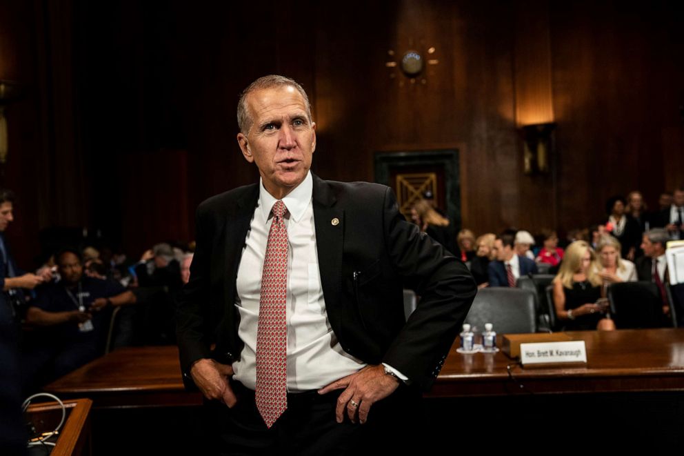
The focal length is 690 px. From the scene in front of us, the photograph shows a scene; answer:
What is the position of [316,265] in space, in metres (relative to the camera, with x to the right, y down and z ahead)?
(-0.06, 0.09, 1.55)

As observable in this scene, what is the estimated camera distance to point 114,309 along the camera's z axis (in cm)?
449

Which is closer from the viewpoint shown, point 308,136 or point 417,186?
point 308,136

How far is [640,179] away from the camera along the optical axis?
33.4 ft

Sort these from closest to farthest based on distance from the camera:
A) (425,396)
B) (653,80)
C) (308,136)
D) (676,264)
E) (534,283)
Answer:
(308,136), (425,396), (676,264), (534,283), (653,80)

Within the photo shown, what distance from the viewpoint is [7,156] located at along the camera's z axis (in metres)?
7.71

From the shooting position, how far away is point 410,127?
1058cm

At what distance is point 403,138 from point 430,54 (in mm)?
1330

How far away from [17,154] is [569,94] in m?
7.61

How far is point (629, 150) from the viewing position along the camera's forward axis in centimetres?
1020

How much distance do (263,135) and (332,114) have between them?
9.22 metres

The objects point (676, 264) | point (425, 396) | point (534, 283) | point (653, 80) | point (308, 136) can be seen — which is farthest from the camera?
point (653, 80)

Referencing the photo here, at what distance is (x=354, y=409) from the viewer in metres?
1.46

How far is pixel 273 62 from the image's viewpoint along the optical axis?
10.6 meters

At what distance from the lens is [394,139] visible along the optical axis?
10625 millimetres

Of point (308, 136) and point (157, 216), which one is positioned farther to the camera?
point (157, 216)

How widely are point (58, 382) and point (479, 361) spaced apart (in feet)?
5.37

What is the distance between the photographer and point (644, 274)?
562 centimetres

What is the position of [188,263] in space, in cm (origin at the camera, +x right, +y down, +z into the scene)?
(-106, 25, 477)

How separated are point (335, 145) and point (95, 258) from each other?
4.87 m

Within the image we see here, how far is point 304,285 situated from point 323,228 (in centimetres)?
14

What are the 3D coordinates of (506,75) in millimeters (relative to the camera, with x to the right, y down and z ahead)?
(2479, -2297, 10422)

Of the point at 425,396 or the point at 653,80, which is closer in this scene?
the point at 425,396
